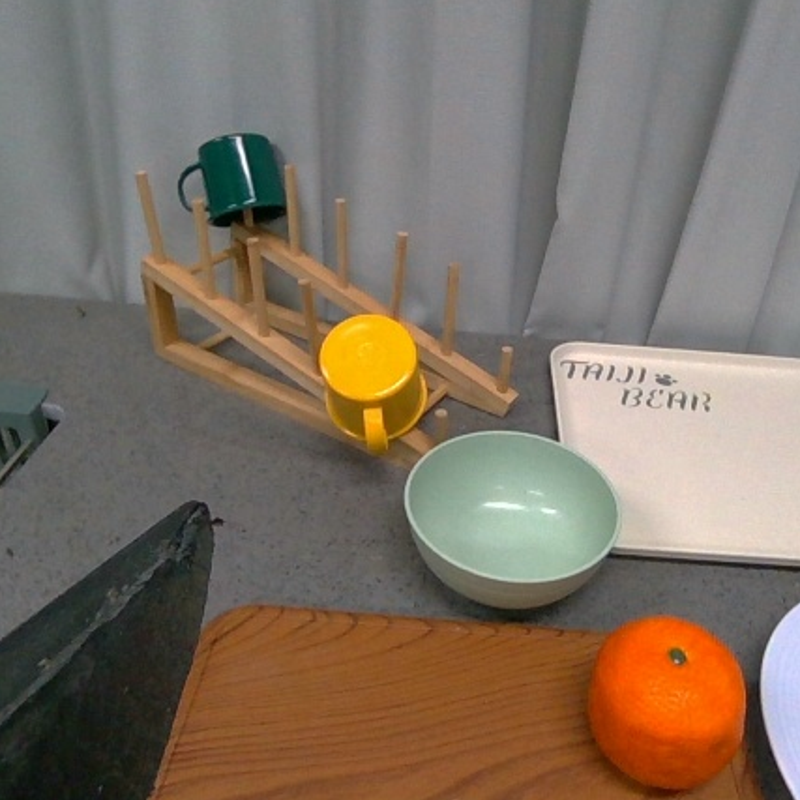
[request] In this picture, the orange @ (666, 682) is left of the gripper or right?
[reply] Right.
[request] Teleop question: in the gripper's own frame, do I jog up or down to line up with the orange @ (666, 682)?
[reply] Down.
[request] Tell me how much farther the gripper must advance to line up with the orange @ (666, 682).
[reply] Approx. 15.3 centimeters.
